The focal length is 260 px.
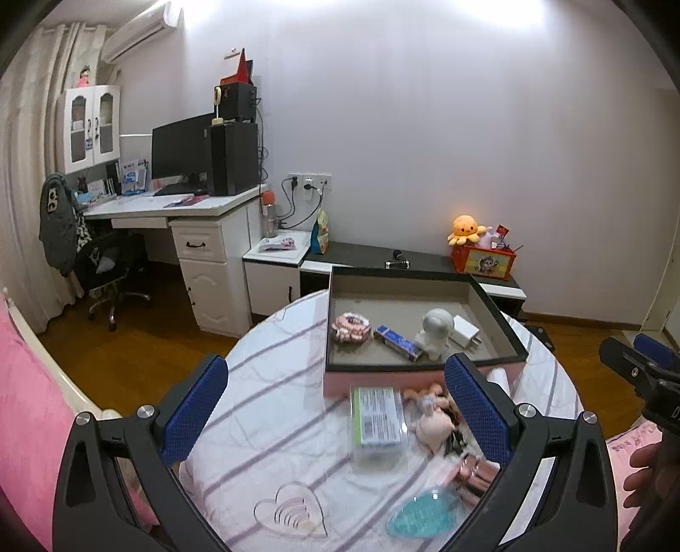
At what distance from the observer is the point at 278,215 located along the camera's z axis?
4.945ft

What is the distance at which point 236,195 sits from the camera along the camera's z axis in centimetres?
117.0

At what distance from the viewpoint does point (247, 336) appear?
1.258ft

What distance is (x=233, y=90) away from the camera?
0.946 metres

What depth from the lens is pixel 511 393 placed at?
28.5cm

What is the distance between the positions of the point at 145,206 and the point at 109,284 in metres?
0.606

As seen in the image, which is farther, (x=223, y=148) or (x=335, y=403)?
(x=223, y=148)

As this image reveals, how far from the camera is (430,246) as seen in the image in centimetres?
144.7

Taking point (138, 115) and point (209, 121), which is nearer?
point (209, 121)

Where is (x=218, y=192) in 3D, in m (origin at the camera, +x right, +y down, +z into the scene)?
(-0.567, -0.431, 1.151)

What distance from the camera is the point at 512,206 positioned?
122.8 centimetres

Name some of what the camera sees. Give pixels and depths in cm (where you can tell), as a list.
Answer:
- clear case (376, 418)
- white desk (178, 221): 103.1 cm

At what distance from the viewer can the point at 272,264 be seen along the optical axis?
1.238 m

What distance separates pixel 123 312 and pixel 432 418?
198.0 cm

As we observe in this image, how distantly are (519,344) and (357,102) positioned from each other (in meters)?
1.323

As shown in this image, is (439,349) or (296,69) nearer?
(439,349)

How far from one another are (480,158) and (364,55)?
2.735ft

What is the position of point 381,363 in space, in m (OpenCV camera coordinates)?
(0.066, 0.116, 0.346)
